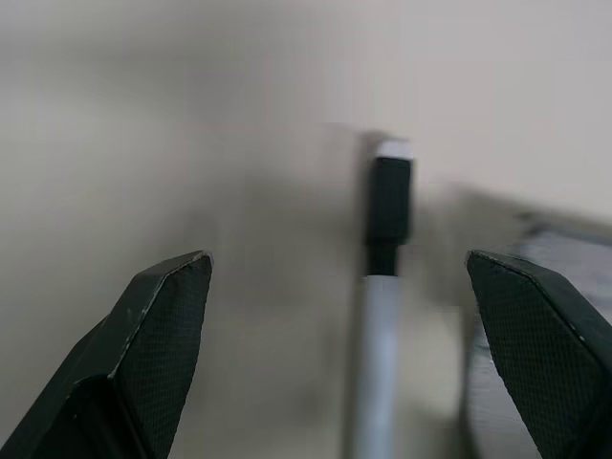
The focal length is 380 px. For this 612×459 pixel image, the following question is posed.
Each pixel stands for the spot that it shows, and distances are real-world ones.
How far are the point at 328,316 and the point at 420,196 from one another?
1.75 inches

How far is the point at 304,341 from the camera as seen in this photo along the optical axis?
0.332 ft

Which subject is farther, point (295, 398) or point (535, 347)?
point (295, 398)

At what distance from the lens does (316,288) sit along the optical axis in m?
0.10

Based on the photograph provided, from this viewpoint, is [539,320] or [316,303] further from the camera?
[316,303]

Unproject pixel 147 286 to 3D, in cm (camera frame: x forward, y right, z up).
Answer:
(7.1, -3.0, -1.0)

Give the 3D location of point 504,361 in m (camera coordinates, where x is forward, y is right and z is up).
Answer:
(0.082, 0.044, -0.029)

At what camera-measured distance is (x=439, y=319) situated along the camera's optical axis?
0.11 m

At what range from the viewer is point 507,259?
0.287 ft

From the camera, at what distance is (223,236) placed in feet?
0.34

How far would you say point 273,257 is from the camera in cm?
10.5

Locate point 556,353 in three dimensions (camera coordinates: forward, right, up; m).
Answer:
(0.065, 0.043, -0.021)

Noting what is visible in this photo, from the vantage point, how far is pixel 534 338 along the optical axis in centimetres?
7.1

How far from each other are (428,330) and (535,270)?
0.04 m

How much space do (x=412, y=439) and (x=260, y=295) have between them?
0.06 metres

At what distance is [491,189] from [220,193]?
3.17 inches

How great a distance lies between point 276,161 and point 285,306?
4.2 centimetres

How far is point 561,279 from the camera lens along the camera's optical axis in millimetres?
73

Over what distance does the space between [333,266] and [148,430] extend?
0.198 feet

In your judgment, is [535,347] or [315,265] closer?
[535,347]

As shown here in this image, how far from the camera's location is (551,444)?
0.218 ft
